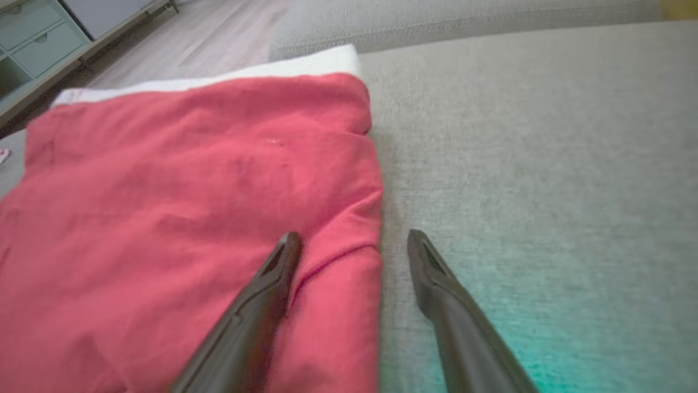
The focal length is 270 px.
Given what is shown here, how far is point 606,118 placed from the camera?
0.418ft

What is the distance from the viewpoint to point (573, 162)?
11.5cm

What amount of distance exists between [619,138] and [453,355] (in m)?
0.133

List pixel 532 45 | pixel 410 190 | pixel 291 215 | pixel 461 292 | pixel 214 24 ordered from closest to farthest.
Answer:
pixel 461 292 < pixel 291 215 < pixel 410 190 < pixel 532 45 < pixel 214 24

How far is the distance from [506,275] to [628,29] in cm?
23.8

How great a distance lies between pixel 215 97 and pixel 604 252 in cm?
15.7

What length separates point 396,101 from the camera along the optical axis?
168 millimetres

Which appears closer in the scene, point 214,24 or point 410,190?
point 410,190

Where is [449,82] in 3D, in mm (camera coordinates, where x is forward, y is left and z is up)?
(171, -64, 88)

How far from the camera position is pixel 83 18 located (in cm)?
151.4

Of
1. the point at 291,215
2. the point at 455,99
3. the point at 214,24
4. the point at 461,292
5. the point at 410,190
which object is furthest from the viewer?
the point at 214,24

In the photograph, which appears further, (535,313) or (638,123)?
(638,123)

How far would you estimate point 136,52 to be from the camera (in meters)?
1.778

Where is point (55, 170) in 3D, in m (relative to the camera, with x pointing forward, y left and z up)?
(0.115, 0.133, 0.022)

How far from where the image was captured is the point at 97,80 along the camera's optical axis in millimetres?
1608

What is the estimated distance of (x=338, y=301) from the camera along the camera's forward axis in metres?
0.079

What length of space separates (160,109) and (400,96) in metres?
0.131

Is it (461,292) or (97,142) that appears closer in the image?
(461,292)

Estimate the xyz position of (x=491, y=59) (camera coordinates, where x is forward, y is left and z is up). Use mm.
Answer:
(182, -98, 110)

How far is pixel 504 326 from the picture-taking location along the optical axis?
0.275 ft

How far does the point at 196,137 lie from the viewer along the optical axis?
4.27 inches

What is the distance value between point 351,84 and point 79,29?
242.1cm

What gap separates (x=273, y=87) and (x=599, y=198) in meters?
0.138
